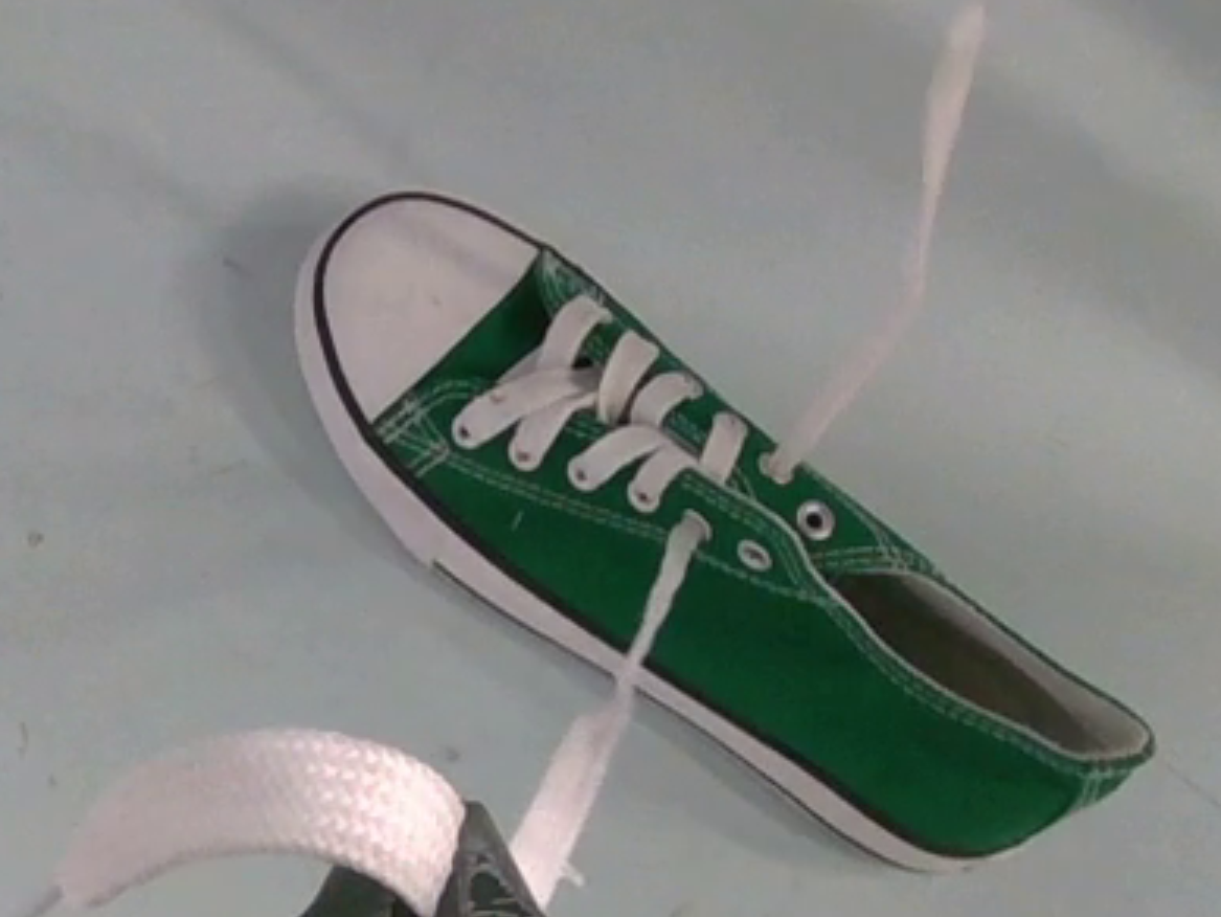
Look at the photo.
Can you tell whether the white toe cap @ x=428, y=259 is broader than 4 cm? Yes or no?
Yes

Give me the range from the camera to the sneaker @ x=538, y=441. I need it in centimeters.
35.6 cm

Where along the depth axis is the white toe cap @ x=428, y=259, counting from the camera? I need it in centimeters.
37.7 cm

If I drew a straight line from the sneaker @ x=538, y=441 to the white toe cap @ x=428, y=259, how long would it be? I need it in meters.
0.065 m

